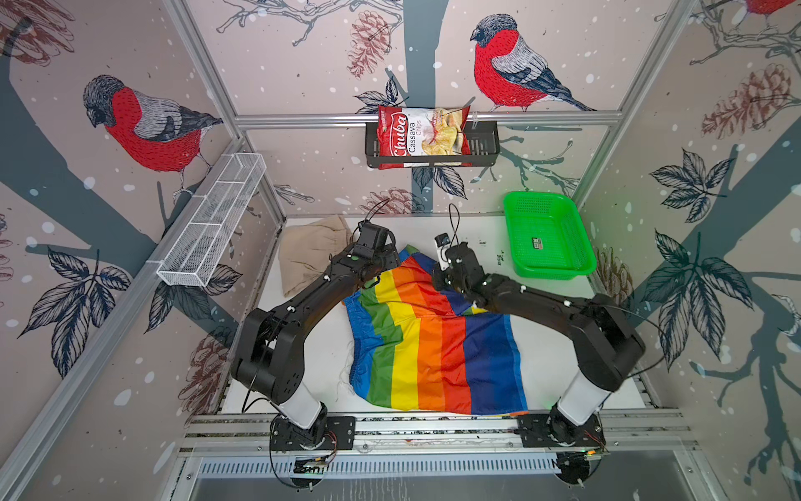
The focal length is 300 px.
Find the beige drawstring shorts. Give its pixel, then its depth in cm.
(313, 241), 111.3 cm
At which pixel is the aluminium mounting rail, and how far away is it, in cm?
(478, 433), 75.6 cm
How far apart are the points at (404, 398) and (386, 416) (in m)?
0.07
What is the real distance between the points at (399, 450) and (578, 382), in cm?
44.5
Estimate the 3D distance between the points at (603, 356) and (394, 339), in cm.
55.3
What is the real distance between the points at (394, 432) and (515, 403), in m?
0.32
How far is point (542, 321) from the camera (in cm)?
55.6
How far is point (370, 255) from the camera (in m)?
0.69
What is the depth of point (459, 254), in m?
0.69
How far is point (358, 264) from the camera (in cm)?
63.4
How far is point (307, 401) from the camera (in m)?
0.60
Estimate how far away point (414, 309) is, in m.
0.92
